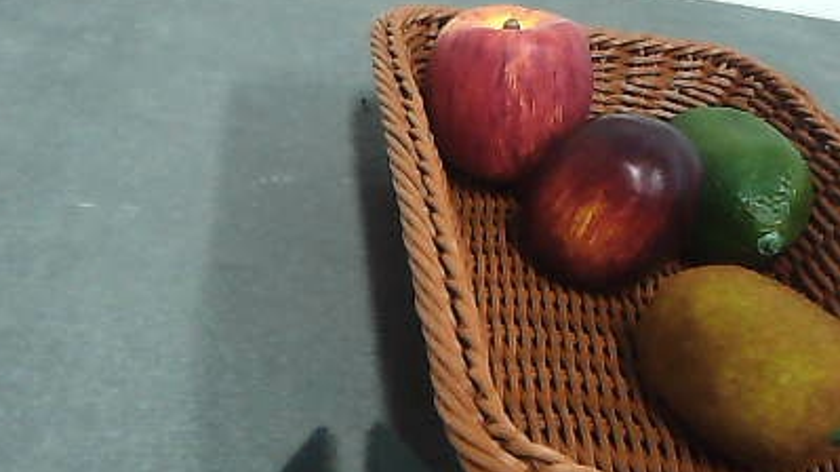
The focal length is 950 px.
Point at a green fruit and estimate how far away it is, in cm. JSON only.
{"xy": [765, 371], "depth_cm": 26.5}
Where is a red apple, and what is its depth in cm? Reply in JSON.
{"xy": [508, 74], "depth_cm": 36.6}
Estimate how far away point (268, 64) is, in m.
0.499
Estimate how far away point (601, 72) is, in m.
0.446
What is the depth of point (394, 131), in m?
0.327
